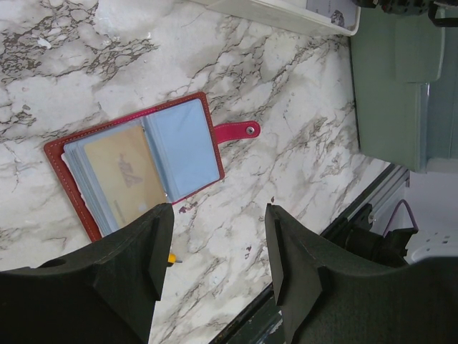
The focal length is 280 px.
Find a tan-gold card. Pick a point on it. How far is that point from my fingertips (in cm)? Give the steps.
Where the fingertips would meet: pixel (218, 211), depth ≈ 14.9 cm
Tan-gold card: pixel (119, 158), depth ≈ 25.0 cm
Ahead = object depth − fingertip depth = 25.0 − 14.9 = 10.1 cm
Right of the fingertips ≈ -9.3 cm
Down from the fingertips ≈ -3.4 cm
Distance = √(ahead² + right² + down²) = √(10.1² + (-9.3)² + (-3.4)²) = 14.1 cm
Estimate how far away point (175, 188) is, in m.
0.296
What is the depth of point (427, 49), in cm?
36.8
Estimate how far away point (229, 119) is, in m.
0.335
